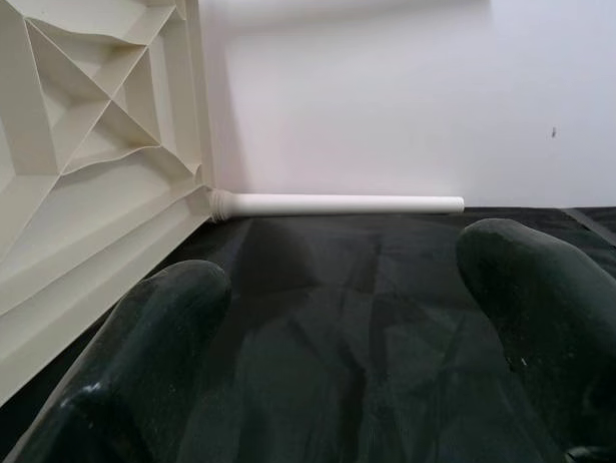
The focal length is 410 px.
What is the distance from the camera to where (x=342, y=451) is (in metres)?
0.193

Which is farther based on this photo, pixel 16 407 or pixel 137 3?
pixel 137 3

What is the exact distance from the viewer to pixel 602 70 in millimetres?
534

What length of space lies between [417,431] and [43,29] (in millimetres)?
333

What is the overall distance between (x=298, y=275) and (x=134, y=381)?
0.335 metres

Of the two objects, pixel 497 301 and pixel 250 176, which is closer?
pixel 497 301

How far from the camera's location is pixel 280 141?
2.074 ft

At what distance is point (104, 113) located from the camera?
0.335m

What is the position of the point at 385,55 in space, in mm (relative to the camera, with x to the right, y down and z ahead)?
(109, -250, 567)

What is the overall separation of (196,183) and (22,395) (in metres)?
0.350

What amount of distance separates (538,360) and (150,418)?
0.067 m

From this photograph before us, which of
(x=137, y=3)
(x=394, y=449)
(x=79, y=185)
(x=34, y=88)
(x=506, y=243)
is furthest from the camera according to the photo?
(x=137, y=3)

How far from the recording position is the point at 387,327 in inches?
11.71

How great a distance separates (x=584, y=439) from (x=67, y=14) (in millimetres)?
366

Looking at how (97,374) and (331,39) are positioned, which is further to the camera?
(331,39)

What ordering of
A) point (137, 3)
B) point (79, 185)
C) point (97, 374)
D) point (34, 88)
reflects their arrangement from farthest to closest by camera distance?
point (137, 3) → point (79, 185) → point (34, 88) → point (97, 374)

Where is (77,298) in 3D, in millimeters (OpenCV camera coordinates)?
(-181, 52, 315)

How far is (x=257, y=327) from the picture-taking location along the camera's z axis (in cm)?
30.2

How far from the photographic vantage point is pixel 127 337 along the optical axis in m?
0.064

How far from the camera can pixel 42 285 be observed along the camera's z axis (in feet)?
0.879

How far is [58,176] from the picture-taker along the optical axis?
273 millimetres

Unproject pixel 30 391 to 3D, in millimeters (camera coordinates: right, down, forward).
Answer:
(-167, 96, 241)

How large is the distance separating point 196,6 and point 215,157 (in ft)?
0.756
